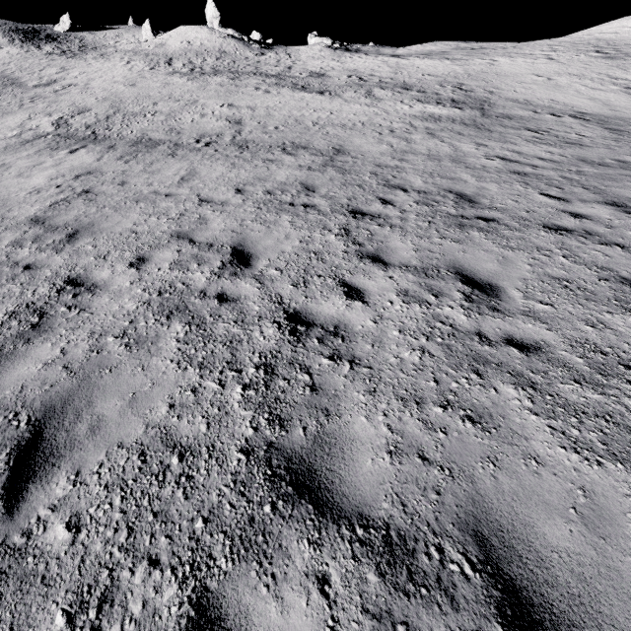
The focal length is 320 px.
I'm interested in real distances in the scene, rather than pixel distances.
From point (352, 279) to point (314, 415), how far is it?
268 centimetres

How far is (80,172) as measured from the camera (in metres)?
11.1

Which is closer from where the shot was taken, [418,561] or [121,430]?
[418,561]

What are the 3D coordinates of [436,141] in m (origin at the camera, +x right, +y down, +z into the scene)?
(4.89, -7.05, 12.78)

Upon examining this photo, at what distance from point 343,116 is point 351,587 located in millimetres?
18919

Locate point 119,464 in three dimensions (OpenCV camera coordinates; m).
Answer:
(-1.73, 1.32, 2.78)

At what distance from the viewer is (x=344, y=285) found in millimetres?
5082

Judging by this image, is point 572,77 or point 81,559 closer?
point 81,559

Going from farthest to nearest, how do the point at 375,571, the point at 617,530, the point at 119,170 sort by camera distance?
the point at 119,170
the point at 617,530
the point at 375,571

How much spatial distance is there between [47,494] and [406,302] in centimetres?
444

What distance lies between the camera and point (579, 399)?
3.21 metres

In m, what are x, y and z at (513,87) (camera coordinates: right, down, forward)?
(13.33, -15.40, 21.28)

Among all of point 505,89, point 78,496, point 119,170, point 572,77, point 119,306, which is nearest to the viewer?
point 78,496

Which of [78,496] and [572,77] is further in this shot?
[572,77]

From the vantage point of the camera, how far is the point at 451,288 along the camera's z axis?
491 cm

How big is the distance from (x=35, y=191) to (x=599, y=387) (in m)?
13.9

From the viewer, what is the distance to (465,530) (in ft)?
7.56

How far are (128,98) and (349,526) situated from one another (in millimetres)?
28712

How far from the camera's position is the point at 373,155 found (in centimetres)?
1158

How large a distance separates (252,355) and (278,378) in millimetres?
515

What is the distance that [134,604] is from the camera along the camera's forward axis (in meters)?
2.03

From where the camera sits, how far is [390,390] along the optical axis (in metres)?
3.37

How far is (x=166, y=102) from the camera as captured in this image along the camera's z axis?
67.0 feet
